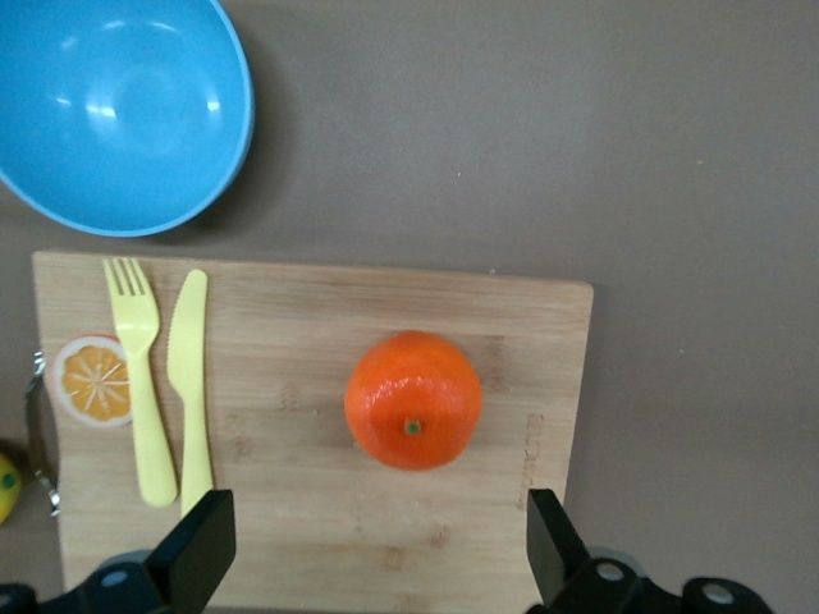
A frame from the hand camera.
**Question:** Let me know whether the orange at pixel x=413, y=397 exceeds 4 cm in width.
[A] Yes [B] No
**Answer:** A

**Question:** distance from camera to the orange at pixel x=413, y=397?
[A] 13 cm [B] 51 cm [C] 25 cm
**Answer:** C

